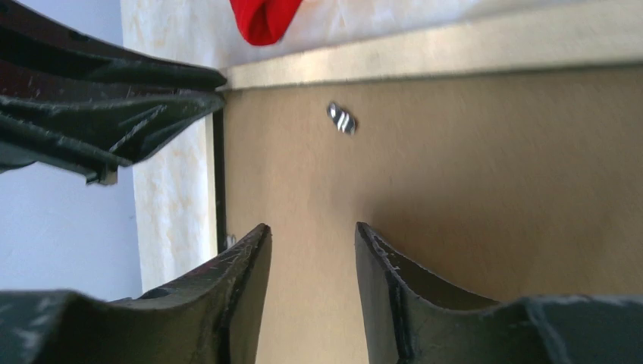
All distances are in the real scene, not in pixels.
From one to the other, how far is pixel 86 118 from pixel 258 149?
0.326 ft

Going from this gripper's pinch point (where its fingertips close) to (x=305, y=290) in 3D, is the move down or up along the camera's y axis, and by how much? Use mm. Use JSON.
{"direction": "down", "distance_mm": 43}

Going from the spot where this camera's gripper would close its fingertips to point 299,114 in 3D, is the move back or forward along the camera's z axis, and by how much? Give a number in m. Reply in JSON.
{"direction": "forward", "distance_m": 0.035}

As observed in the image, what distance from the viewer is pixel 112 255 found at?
645mm

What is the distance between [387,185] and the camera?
144 mm

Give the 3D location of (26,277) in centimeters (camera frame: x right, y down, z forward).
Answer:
(-51.3, 16.3, 56.2)

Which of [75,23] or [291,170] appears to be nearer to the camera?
[291,170]

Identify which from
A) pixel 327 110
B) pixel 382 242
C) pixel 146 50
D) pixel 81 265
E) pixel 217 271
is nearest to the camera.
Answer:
pixel 217 271

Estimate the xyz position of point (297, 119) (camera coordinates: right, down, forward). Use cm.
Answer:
(-1.4, -3.7, 18.6)

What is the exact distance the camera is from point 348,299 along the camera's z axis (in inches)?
6.67

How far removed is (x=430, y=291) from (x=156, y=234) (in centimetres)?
51.2

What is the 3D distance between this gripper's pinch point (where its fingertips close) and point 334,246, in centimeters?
3.0

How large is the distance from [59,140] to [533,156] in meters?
0.231

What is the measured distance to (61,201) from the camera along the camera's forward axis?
22.37 inches

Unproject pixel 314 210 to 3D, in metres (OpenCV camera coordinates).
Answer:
(-0.004, 0.015, 0.183)

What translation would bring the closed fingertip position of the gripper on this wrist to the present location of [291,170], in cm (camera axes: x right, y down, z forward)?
(-1.4, -2.9, 4.6)

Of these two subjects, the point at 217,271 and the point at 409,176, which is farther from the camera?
the point at 409,176

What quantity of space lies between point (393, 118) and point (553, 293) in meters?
0.083

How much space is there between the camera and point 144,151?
0.224 m

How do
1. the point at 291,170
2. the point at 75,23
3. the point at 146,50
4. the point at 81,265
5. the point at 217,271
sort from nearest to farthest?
the point at 217,271, the point at 291,170, the point at 146,50, the point at 75,23, the point at 81,265

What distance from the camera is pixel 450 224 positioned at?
0.124 metres

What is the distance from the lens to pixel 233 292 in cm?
8.5

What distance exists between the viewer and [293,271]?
0.204 m

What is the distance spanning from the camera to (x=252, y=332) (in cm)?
11.0

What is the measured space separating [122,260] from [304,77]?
669mm

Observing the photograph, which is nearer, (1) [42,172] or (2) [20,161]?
(2) [20,161]

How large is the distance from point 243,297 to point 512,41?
0.106 m
